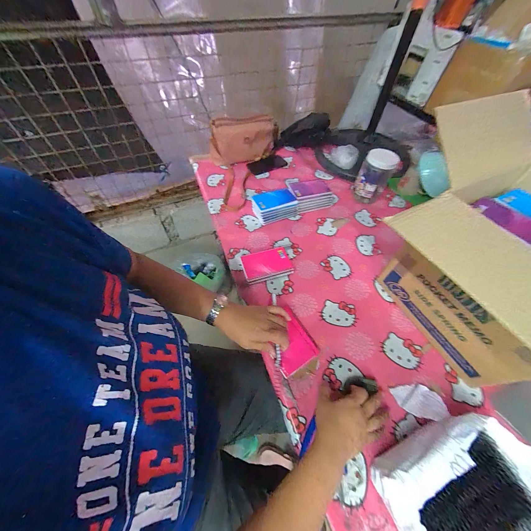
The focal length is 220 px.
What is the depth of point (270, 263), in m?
0.617
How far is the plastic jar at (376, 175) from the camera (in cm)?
78.3
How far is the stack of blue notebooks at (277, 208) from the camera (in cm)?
75.1
